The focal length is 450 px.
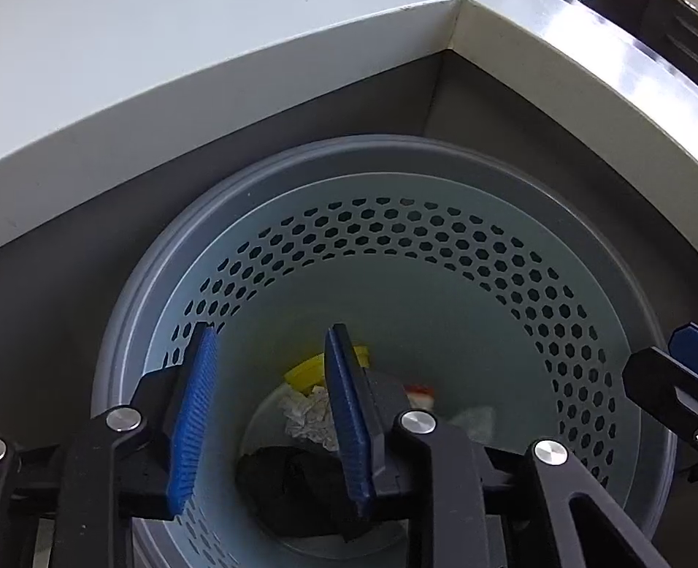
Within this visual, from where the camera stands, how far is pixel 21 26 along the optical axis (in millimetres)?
151

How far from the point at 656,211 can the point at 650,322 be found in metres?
0.057

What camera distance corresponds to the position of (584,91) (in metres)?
0.194

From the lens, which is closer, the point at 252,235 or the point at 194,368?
the point at 194,368

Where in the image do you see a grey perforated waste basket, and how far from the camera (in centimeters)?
(416,238), 28.9 centimeters

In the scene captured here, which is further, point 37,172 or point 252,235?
point 252,235

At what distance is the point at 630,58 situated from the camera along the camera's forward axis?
21.0cm

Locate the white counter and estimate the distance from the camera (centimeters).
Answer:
(66, 27), 15.1 centimeters

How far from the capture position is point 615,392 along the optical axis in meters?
0.214

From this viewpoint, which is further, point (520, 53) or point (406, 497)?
point (520, 53)

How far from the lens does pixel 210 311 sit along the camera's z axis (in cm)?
23.5

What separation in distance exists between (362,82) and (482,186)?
0.090 m

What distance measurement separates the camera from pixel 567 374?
257mm

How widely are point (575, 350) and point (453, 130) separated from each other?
0.171 m

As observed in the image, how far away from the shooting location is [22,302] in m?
0.160

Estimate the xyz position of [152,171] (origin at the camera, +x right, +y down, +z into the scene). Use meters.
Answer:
(-0.080, -0.045, 0.167)

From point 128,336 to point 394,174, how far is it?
0.164 meters

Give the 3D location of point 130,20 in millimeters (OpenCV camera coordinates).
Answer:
(-95, -117, 156)

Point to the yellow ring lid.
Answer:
(307, 368)

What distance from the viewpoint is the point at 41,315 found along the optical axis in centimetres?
17.3
